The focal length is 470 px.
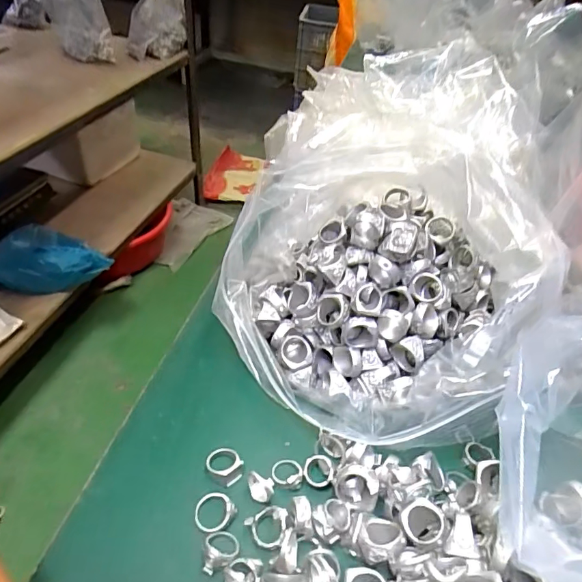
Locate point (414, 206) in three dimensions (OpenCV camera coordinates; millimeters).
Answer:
(120, -81, 455)

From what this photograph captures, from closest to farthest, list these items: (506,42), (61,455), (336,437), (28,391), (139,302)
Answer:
(336,437), (506,42), (61,455), (28,391), (139,302)

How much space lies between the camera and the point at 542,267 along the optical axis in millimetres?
284

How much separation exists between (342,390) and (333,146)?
0.189 m

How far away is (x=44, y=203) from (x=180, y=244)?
42.7 centimetres

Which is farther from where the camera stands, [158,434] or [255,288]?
[255,288]

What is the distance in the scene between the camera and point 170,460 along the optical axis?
1.073 ft

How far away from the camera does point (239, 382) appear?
39.1cm

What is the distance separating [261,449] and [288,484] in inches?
1.37

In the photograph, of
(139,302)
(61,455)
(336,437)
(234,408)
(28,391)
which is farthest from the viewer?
(139,302)

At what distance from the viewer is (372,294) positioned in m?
0.385

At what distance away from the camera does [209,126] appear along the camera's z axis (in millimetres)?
2284

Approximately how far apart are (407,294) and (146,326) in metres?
1.132

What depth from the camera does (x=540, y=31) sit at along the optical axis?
69.9 centimetres

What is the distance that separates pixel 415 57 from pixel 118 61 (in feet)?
3.136

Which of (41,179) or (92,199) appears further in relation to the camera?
(92,199)

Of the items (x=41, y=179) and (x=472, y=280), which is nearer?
(x=472, y=280)

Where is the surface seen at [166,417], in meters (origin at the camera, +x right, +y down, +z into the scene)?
(-0.093, 0.094, 0.352)

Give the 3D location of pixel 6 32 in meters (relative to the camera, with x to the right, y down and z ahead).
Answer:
(-0.841, -0.764, 1.394)

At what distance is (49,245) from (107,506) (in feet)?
3.237

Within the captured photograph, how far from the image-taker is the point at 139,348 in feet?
4.296

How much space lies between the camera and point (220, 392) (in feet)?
1.248

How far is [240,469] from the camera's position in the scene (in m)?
0.321
